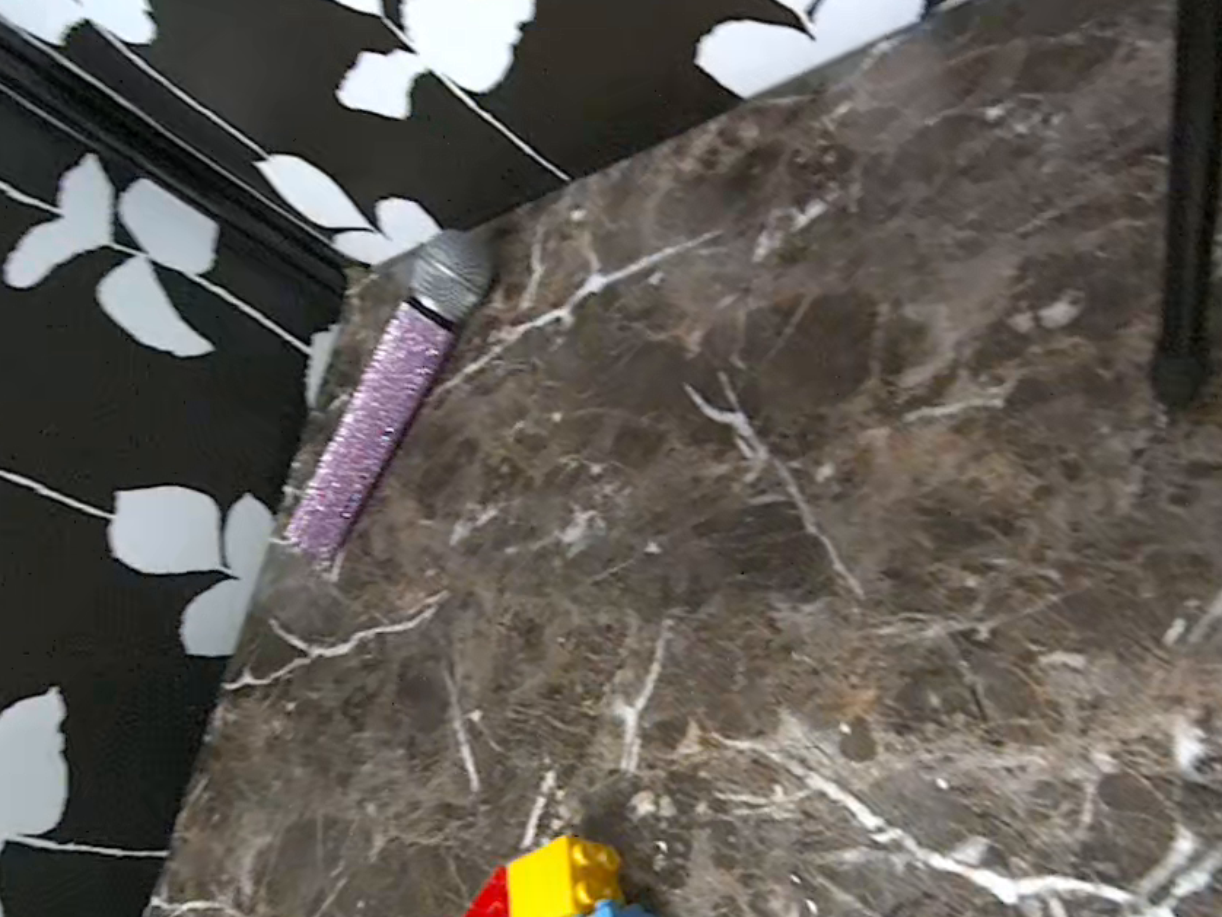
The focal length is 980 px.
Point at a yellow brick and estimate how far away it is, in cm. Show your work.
Location: (560, 876)
Edge pixels: (509, 908), (615, 855)
Span in pixels = sqrt((615 - 509)^2 + (908 - 855)^2) = 119 px
True span ≈ 5.2 cm
Depth = focal length * true span / span in pixels = 980 * 5.2 / 119 = 42.8 cm
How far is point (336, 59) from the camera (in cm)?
66.7
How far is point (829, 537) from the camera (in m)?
0.42
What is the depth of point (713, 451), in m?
0.49
